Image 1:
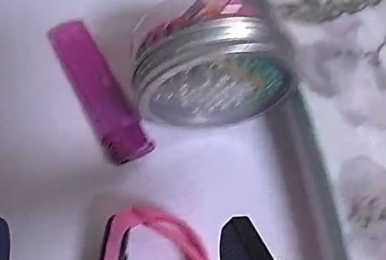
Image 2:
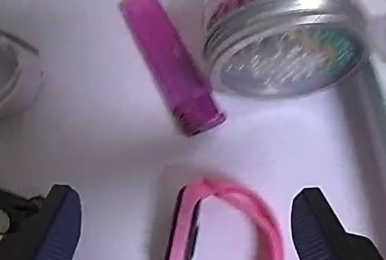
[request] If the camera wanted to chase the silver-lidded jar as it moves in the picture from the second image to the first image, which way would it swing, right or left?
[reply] left
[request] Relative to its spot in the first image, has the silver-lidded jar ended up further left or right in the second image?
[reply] right
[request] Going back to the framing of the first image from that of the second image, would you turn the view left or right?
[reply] right
